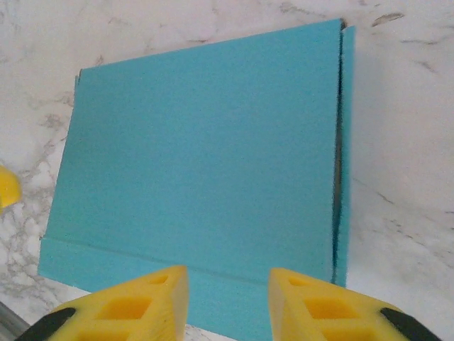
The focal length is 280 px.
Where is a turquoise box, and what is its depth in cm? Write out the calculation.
Position in the image: (206, 160)
Endpoints: (191, 323), (199, 47)
Size in pixels = √((199 − 191)² + (323 − 47)²) = 276 px
Real size ≈ 16.5 cm
Depth = focal length × real size ÷ size in pixels = 280 × 16.5 ÷ 276 = 16.7 cm
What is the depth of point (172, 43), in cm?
21.3
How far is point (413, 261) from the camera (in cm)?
14.3
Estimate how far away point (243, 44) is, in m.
0.168
